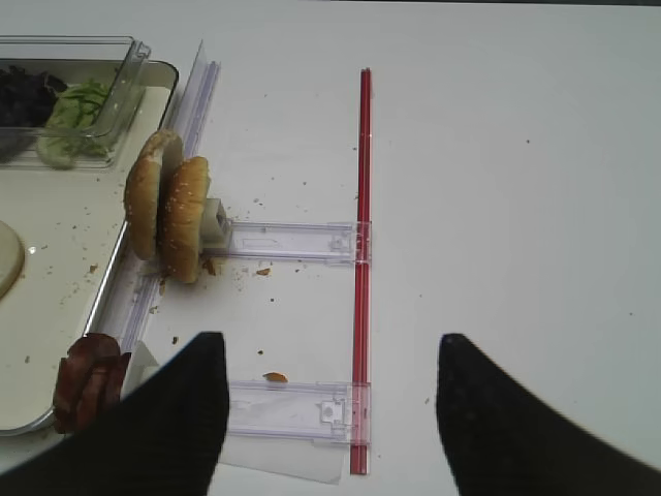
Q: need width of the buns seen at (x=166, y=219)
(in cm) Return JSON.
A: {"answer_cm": 2.6}
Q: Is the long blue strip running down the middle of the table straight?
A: The long strip is straight, but it is red rather than blue.
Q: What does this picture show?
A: A robot gripper's dark fingertips are over a white table with bread buns, leafy greens in a clear container, a pale tray and some clear plastic pieces.
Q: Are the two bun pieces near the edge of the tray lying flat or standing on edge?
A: Standing on edge
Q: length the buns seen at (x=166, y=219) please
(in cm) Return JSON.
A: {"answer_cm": 8.7}
